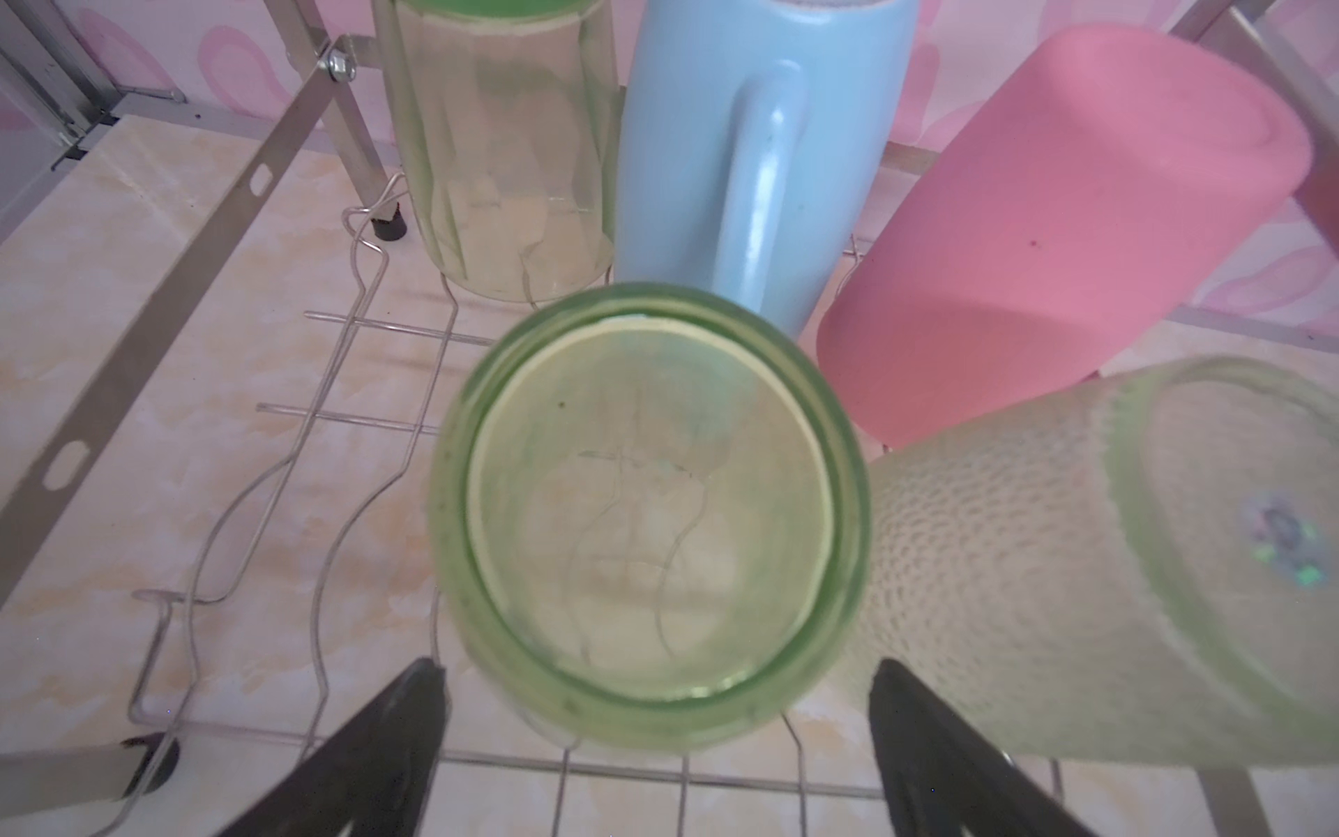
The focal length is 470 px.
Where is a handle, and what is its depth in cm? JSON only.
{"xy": [774, 97], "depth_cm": 9.9}
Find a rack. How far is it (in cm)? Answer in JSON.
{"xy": [104, 396], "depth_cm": 11.9}
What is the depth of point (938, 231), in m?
0.13
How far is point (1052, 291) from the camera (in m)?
0.11
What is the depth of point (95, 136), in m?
0.28
